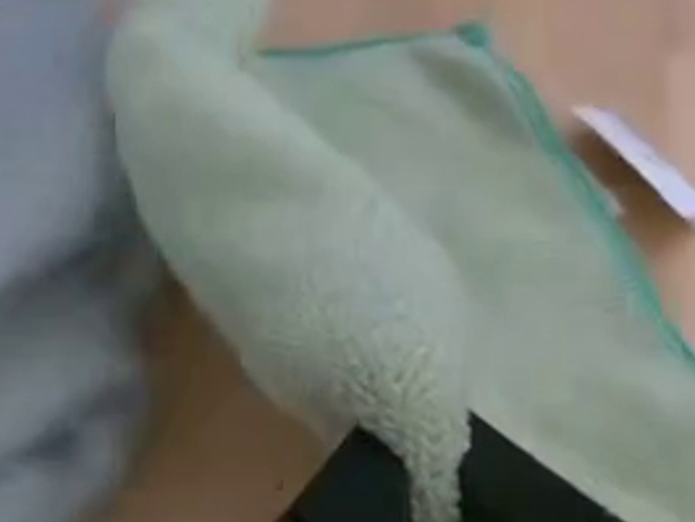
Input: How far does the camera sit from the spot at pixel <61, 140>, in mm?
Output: around 203 millimeters
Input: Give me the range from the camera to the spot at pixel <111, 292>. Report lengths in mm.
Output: around 191 millimeters
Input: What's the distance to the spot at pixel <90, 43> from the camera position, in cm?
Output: around 22.9 centimeters
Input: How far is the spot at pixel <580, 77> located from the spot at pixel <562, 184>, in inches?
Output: around 2.6 inches
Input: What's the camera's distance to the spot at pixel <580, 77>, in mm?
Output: around 297 millimeters
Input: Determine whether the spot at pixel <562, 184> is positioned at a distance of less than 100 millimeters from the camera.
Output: no
